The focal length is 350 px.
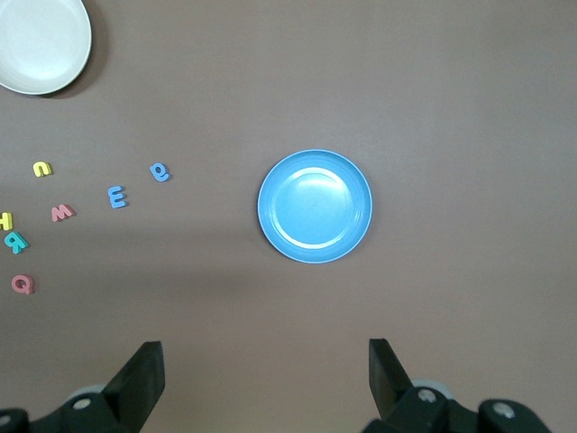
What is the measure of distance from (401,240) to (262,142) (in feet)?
1.00

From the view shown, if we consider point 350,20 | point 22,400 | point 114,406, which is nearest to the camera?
point 114,406

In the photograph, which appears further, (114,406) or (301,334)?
(301,334)

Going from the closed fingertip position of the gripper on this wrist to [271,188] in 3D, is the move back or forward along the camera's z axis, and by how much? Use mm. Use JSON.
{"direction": "forward", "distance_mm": 446}

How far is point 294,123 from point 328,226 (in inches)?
7.57

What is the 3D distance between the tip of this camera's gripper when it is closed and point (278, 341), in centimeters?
51.4

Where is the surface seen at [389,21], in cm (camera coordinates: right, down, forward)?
(17.0, -33.9, 59.7)

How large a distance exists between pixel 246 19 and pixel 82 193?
41.9 centimetres

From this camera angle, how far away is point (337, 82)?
1.986 feet

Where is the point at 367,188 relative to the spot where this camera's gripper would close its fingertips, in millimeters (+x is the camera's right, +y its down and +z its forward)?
(144, -110, 442)

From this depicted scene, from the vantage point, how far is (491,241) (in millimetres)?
637

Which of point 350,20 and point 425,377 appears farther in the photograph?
point 425,377

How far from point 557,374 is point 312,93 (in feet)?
2.31

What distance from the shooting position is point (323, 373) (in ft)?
2.15

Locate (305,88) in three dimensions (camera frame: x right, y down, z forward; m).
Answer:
(0.026, -0.224, 0.605)

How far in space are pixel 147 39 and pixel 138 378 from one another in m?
0.62

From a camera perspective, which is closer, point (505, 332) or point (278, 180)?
point (278, 180)

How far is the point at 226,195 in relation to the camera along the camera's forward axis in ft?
2.04

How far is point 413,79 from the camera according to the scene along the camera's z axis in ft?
1.99

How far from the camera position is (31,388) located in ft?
2.13

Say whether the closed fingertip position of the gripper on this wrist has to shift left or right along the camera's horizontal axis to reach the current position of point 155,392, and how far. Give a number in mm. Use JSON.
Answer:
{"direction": "left", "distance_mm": 43}

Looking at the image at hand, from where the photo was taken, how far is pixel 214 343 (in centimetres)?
64.7

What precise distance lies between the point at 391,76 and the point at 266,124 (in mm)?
234

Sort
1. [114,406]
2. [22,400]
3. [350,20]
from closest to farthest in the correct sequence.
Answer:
1. [114,406]
2. [350,20]
3. [22,400]

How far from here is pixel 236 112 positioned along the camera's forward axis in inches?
23.92

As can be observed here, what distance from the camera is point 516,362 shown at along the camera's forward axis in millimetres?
661

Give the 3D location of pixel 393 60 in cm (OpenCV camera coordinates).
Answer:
(17.9, -27.3, 60.3)
